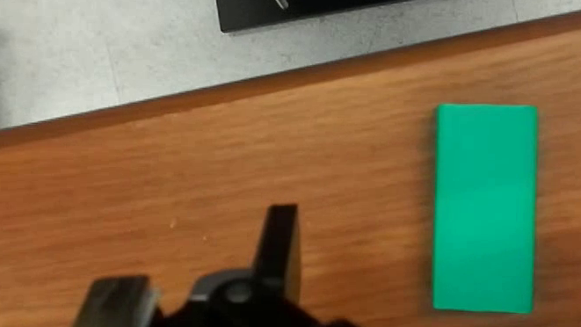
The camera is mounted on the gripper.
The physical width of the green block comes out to 3 cm.
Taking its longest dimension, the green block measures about 7 cm.
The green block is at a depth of 20 cm.
